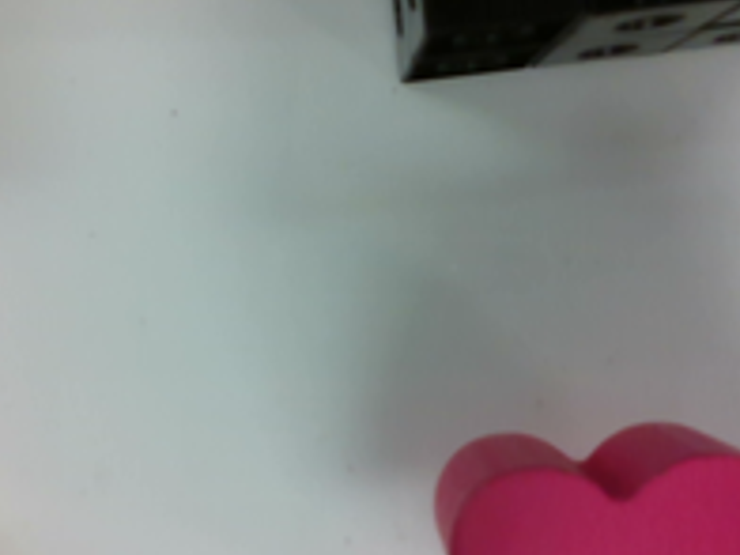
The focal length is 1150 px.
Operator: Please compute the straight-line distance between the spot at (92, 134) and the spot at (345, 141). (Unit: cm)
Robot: 3.7 cm
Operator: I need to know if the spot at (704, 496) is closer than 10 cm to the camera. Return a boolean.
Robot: false
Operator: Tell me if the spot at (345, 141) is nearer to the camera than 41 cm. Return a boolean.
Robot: true
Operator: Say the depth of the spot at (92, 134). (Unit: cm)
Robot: 17.0 cm
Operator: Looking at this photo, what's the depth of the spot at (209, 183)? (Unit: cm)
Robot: 17.1 cm
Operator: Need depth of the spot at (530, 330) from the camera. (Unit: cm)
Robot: 17.5 cm
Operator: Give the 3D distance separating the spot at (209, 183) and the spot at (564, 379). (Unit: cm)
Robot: 6.1 cm
